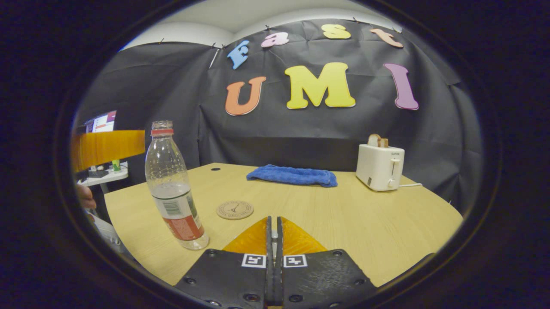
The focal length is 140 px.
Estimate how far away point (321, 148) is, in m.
0.645
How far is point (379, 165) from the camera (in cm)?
35.3
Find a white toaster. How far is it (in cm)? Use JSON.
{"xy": [379, 170], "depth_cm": 35.5}
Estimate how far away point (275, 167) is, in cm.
64.4
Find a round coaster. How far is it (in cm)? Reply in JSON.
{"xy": [235, 209], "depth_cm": 30.1}
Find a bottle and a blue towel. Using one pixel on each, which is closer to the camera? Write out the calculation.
Bottle: at (166, 178), depth ≈ 12.9 cm
Blue towel: at (287, 175), depth ≈ 55.1 cm
Compare the depths: 12.9 < 55.1
Closer to the camera: bottle
